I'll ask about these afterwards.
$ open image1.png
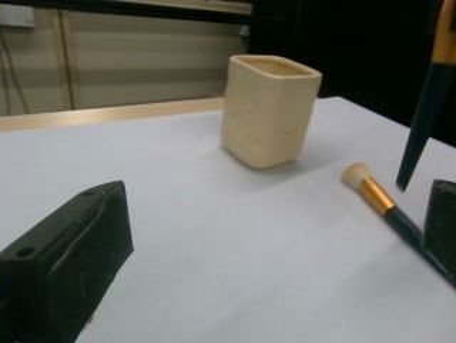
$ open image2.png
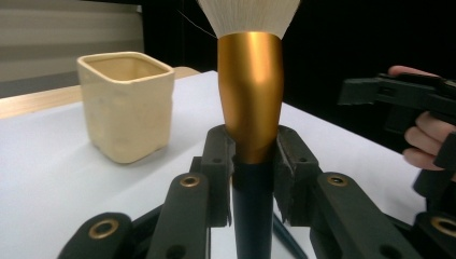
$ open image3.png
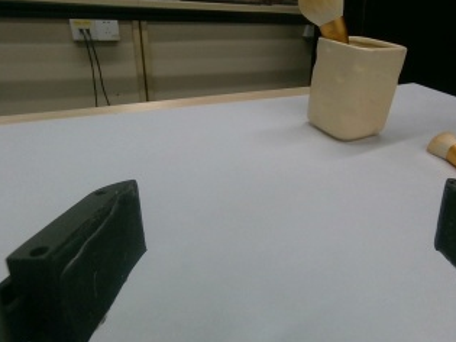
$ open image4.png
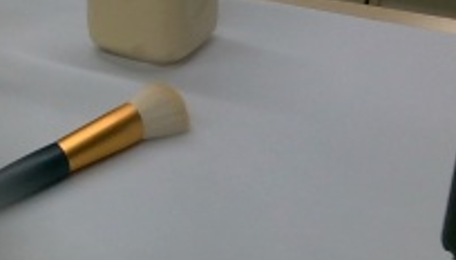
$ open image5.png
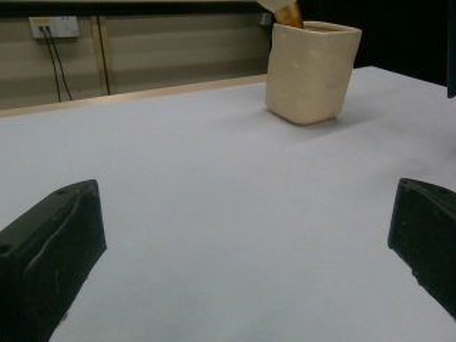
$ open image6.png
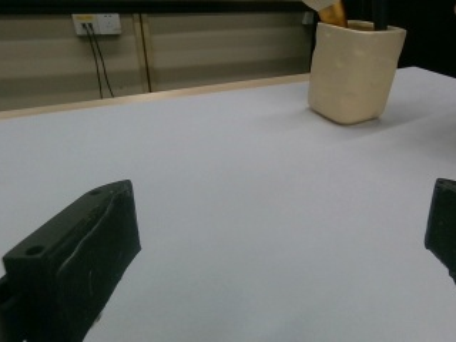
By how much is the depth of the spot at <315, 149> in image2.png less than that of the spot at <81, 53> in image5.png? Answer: 927 mm
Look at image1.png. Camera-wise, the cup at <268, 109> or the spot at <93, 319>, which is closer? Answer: The spot at <93, 319>
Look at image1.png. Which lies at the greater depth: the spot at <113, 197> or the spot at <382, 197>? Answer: The spot at <382, 197>
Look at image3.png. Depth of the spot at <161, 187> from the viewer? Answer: 277 mm
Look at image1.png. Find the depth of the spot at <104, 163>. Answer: 323 mm
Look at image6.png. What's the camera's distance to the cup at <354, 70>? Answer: 330 mm
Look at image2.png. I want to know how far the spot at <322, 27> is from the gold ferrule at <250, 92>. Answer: 837 mm
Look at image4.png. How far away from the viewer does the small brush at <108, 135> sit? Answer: 240 mm
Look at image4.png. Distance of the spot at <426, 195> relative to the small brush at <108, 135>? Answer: 154 mm
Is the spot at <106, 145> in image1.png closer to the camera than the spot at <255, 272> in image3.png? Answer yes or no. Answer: No
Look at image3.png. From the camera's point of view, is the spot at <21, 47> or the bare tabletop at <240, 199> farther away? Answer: The spot at <21, 47>
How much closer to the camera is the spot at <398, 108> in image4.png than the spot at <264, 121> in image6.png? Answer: 69 mm
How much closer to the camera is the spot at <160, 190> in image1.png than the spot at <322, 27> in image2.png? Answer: 484 mm
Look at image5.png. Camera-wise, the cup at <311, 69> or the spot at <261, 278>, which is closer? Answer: The spot at <261, 278>
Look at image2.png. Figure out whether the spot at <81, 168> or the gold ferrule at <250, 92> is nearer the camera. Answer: The gold ferrule at <250, 92>
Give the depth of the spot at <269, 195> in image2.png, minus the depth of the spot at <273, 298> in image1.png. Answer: -123 mm
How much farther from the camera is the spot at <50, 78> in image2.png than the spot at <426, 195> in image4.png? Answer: 1081 mm
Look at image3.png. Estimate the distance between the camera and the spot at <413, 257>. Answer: 209 mm
